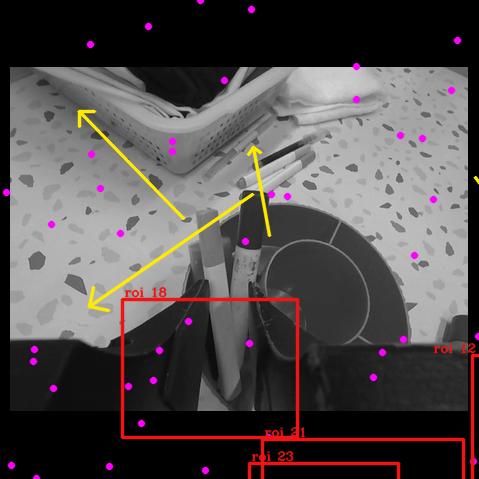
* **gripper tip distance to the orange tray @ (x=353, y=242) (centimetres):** 11.4
